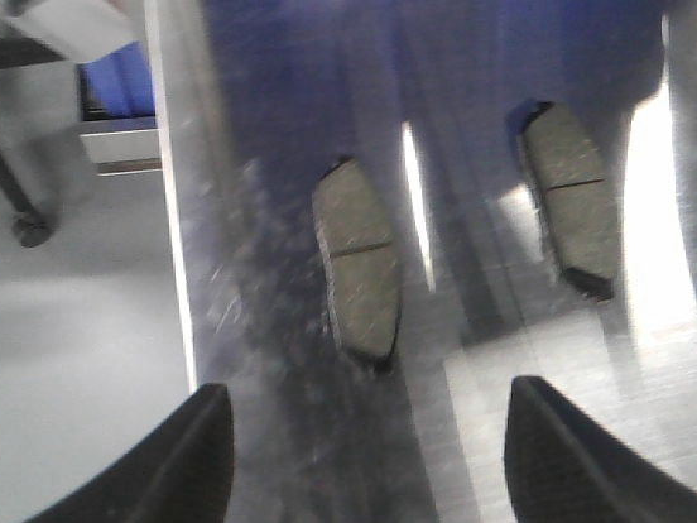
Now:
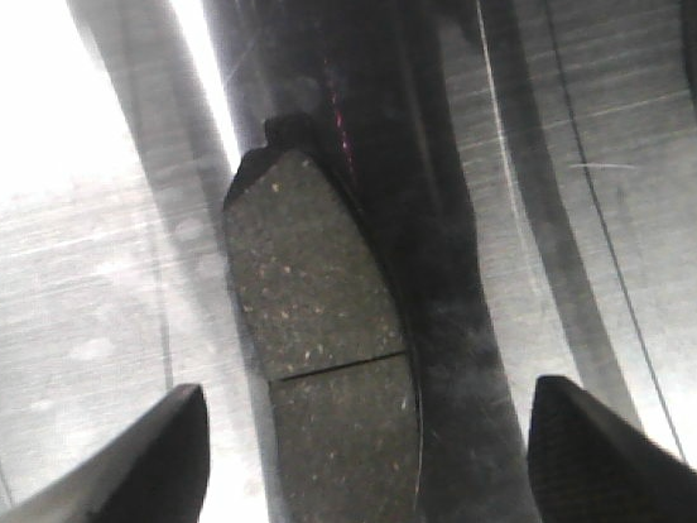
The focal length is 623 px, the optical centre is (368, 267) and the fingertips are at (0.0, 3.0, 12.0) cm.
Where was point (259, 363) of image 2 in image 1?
[327, 243]
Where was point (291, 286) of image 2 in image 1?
[343, 212]
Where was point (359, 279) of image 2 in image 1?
[373, 211]
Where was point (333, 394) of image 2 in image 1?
[360, 259]
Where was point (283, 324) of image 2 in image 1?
[339, 228]
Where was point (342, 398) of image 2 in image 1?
[364, 261]
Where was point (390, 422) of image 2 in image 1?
[385, 272]
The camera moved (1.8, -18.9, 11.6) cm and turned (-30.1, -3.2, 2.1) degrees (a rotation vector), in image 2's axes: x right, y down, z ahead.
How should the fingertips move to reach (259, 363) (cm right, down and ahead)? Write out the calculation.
Match in image 1: (327, 243)
Lens distortion: small
Corrected for the turn = (327, 243) rotated by (30.1, 3.2, -2.1) degrees = (351, -125)
Shift in y = -125 - 363 = -488 px
Pixels from centre = -125 - 267 = -392 px
Depth = (focal length * move down - pixels from centre * move ahead) / shift = (623 * (-18.9) - (-392) * 11.6) / (-488) = (-11774.7 - (-4547.2)) / (-488) = -7227.5 / (-488) = 14.8 cm
Right of the camera = (x - centre x) * depth / focal length = (259 - 368) * 14.8 / 623 = -2.6 cm
Down from the camera = (y - centre y) * depth / focal length = (363 - 267) * 14.8 / 623 = 2.3 cm
Offset = (right, down, depth) - fingertips = (-2.6, 2.3, 14.8) - (0.0, 3.0, 12.0) = (-2.6, -0.7, 2.8) cm
Between the fingers? no
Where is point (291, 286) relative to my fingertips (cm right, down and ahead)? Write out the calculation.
Match in image 1: (343, 212)
Lens distortion: small
Corrected for the turn = (343, 212) rotated by (30.1, 3.2, -2.1) degrees = (368, -171)
Shift in y = -171 - 286 = -457 px
Pixels from centre = -171 - 267 = -438 px
Depth = (focal length * move down - pixels from centre * move ahead) / shift = (623 * (-18.9) - (-438) * 11.6) / (-457) = (-11774.7 - (-5080.8)) / (-457) = -6693.9 / (-457) = 14.6 cm
Right of the camera = (x - centre x) * depth / focal length = (291 - 368) * 14.6 / 623 = -1.8 cm
Down from the camera = (y - centre y) * depth / focal length = (286 - 267) * 14.6 / 623 = 0.4 cm
Offset = (right, down, depth) - fingertips = (-1.8, 0.4, 14.6) - (0.0, 3.0, 12.0) = (-1.8, -2.6, 2.6) cm
Between the fingers? no
